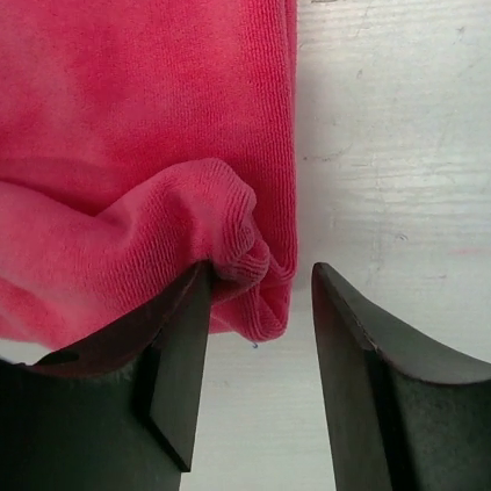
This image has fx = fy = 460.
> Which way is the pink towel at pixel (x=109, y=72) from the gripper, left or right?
left
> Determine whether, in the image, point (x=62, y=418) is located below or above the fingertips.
below
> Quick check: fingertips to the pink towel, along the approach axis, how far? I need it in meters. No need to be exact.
0.07m
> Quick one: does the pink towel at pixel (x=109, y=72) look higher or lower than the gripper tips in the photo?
higher
